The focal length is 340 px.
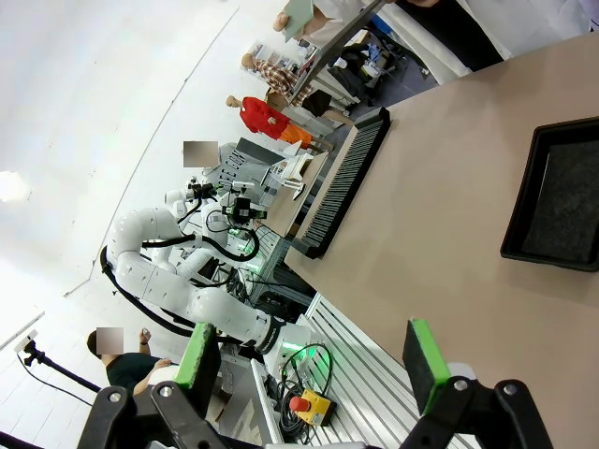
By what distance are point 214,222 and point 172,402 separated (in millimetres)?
1115

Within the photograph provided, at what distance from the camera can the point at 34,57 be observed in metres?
3.674

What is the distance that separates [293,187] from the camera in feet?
7.449

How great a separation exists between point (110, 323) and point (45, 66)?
4.160 meters

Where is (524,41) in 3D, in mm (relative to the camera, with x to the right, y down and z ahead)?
(447, -379, 488)

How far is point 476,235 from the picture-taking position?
44.1 cm

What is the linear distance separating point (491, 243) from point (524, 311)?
0.121 meters

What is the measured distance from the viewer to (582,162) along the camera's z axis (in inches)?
11.46

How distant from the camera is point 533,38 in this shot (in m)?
0.470

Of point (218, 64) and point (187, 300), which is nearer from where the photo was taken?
point (187, 300)

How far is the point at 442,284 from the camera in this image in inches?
18.27

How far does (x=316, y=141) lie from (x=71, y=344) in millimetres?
4272

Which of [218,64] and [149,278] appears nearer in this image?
[149,278]

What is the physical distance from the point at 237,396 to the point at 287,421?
40.4 centimetres

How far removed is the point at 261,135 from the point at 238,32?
5.657 feet

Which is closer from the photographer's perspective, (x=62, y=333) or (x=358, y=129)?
(x=358, y=129)

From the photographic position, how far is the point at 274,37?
4.715m

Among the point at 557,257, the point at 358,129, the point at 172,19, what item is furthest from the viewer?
the point at 172,19

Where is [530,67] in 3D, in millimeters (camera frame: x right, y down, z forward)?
(409, -292, 451)

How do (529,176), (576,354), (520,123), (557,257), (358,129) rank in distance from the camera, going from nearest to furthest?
(576,354), (557,257), (529,176), (520,123), (358,129)

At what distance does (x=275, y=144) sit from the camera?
5.176 meters

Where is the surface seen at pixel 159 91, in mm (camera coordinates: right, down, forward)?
(-2136, -2131, 4517)

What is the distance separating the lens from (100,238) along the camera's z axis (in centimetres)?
480.4
